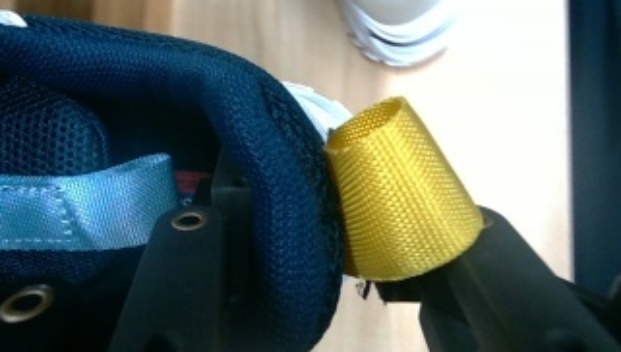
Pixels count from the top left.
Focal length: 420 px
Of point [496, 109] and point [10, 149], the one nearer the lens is point [10, 149].
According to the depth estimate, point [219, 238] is 0.073m from the camera.
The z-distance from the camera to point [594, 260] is 0.342m.
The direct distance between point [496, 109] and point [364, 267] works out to 0.277m.
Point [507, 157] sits 0.317m from the camera.
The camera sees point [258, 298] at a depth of 0.081m.
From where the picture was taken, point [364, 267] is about 0.082m away.
